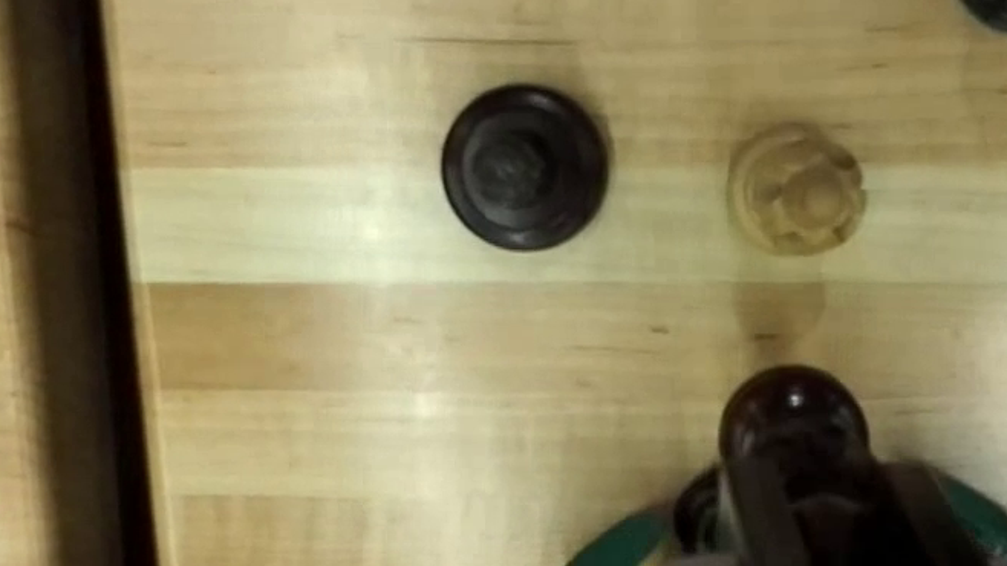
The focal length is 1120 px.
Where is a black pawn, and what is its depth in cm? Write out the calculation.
Pixel: (527, 169)
Edges: (439, 168), (609, 168)
Size in pixels = 609 - 439 = 170 px
Physical size: about 3.6 cm
Distance from the camera = focal length * physical size / size in pixels = 1120 * 3.6 / 170 = 23.7 cm
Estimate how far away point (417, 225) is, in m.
0.26
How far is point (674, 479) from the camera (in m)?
0.27
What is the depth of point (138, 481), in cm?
29.9
